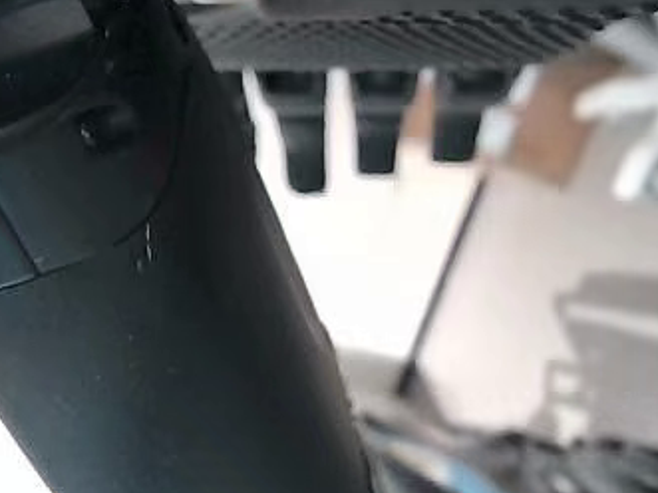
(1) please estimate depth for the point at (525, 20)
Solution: 3 inches
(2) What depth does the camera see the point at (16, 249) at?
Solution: 2 inches
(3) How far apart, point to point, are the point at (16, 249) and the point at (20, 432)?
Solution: 1 inch
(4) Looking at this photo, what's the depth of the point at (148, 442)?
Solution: 3 inches
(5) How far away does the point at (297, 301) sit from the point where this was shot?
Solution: 3 inches
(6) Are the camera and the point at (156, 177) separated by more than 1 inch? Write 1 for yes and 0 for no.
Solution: 1
